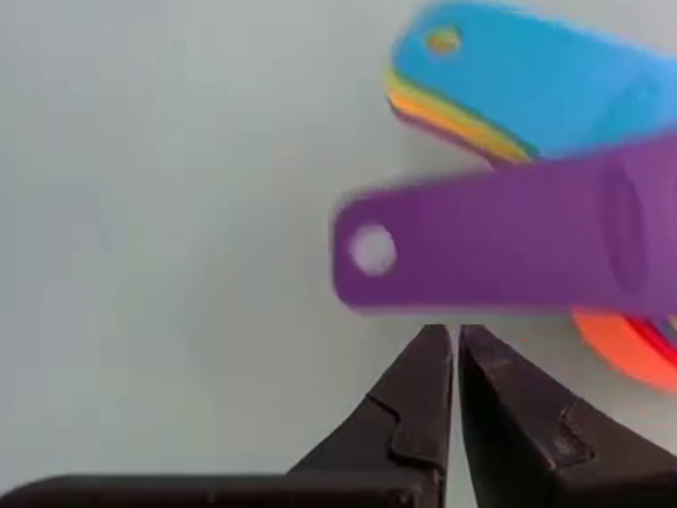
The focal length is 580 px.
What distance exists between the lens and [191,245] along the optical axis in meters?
0.206

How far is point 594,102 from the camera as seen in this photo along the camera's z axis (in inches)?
5.23

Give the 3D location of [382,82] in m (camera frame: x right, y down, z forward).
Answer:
(0.016, -0.062, 0.211)

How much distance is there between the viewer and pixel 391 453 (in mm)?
62

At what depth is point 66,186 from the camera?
0.216 meters

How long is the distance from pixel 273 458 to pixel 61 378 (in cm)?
7.5

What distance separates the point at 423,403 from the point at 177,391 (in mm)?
140

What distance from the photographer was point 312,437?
7.36 inches

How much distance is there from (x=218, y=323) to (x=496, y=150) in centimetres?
10.8

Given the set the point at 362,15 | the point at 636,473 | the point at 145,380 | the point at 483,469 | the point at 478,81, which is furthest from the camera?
the point at 362,15

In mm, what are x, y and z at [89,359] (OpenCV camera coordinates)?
(-80, 35, 202)

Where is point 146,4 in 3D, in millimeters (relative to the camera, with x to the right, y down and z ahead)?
(-71, -94, 229)

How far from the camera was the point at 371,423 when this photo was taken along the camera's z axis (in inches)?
2.71

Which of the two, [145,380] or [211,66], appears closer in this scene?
[145,380]

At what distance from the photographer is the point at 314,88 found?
0.701 ft

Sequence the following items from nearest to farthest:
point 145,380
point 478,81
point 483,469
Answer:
point 483,469 < point 478,81 < point 145,380

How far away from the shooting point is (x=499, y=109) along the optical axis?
0.140 m

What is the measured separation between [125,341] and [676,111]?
0.177m

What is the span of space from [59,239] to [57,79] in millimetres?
61

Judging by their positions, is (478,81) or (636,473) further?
(478,81)

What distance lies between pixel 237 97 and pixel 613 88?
132 millimetres

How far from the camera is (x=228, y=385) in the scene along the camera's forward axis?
7.63 inches

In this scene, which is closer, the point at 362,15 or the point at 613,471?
the point at 613,471
